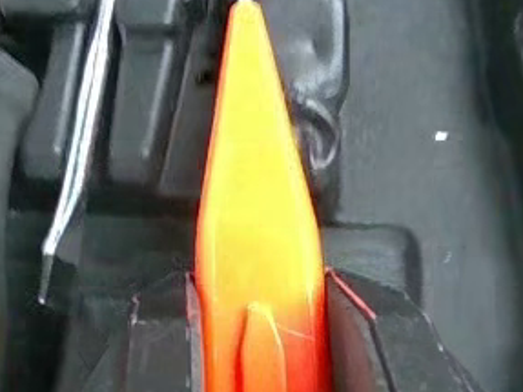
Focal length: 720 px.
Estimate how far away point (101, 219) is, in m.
0.130
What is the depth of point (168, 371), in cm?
7.1
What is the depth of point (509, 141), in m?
0.134
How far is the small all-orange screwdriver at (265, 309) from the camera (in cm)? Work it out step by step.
Real size ≈ 1.5 cm
Opposite edges: (199, 311), (325, 308)
Size in pixels = √((325 − 199)² + (311 − 308)²) = 126 px
Depth = focal length × real size / size in pixels = 720 × 1.5 / 126 = 8.6 cm
